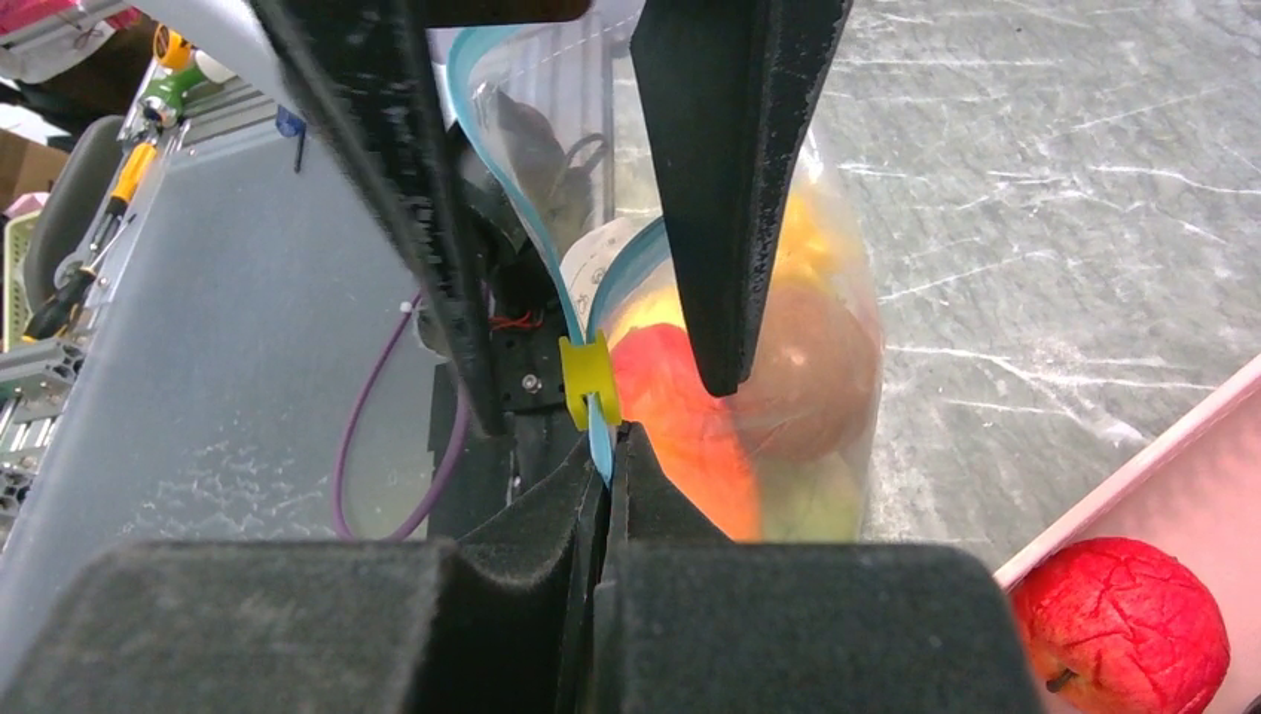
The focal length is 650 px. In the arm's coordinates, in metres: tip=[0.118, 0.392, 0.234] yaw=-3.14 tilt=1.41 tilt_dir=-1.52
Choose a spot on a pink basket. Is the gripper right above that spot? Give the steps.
Pink basket: pixel (1179, 499)
Going straight down, the gripper lands at: (617, 435)
Gap right in the image ≈ 0.202 m
Gap up in the image ≈ 0.034 m (measured parallel to the ground, though from here the point appears below the landing spot)
Image right, in the arm's axes = (cos(yaw), sin(yaw)) = (cos(-3.14), sin(-3.14)) = (-1.000, -0.002)
Image up, in the arm's axes = (-sin(yaw), cos(yaw)) = (0.002, -1.000)
Move = gap right · image right + gap up · image up = 0.202 · (-1.000, -0.002) + 0.034 · (0.002, -1.000) = (-0.202, -0.034) m
Target = tip + move = (0.118, 0.392) + (-0.202, -0.034) = (-0.084, 0.358) m
Length of the move = √((-0.202)² + (-0.034)²) = 0.205 m
Lined up (within 0.02 m)? 0.205 ≥ 0.02, so no
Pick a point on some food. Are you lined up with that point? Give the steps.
Food: pixel (1118, 616)
Going straight down, the gripper lands at: (617, 435)
Gap right in the image ≈ 0.140 m
Gap up in the image ≈ -0.023 m
Image right, in the arm's axes = (cos(yaw), sin(yaw)) = (cos(-3.14), sin(-3.14)) = (-1.000, -0.002)
Image up, in the arm's axes = (-sin(yaw), cos(yaw)) = (0.002, -1.000)
Move = gap right · image right + gap up · image up = 0.140 · (-1.000, -0.002) + (-0.023) · (0.002, -1.000) = (-0.140, 0.023) m
Target = tip + move = (0.118, 0.392) + (-0.140, 0.023) = (-0.022, 0.415) m
Length of the move = √((-0.140)² + 0.023²) = 0.142 m
Lined up (within 0.02 m)? 0.142 ≥ 0.02, so no
